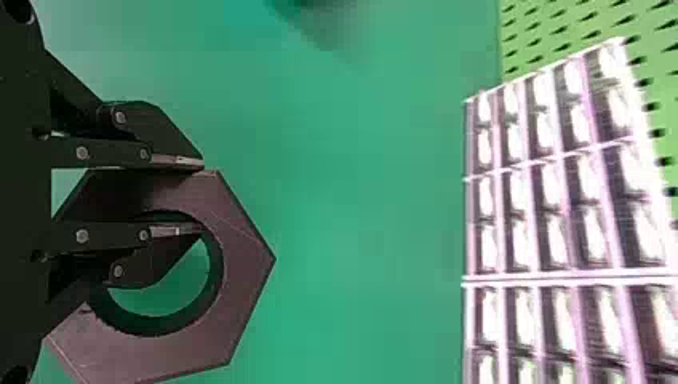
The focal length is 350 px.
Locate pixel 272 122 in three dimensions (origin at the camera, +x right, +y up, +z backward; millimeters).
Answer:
(-62, 66, -314)

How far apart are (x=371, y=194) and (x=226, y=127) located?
17.8 cm

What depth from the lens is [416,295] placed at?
0.410 m

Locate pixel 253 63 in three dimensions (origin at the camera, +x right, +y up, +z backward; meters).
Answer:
(-0.079, 0.120, -0.312)

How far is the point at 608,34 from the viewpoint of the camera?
632 millimetres

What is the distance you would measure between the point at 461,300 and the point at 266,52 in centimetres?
39.7

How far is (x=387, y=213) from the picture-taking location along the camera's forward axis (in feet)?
1.326

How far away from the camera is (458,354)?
1.461ft

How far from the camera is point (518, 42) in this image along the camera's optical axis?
0.777 metres

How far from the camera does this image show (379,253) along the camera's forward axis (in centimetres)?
38.0

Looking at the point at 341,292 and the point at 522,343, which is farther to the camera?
the point at 522,343

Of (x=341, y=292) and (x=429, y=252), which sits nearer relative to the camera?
(x=341, y=292)

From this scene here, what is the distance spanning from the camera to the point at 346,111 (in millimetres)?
388

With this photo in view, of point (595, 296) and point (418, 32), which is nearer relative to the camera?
point (595, 296)

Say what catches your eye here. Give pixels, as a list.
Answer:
- nut (243,268)

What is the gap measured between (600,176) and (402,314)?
29.2cm

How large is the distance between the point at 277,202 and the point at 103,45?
16.6 centimetres

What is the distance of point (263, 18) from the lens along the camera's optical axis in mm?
331
